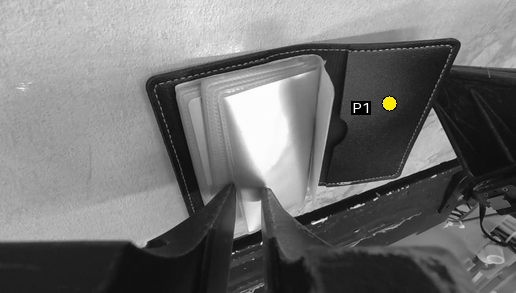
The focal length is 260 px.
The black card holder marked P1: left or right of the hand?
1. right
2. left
1.

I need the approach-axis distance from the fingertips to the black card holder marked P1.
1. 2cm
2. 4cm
2.

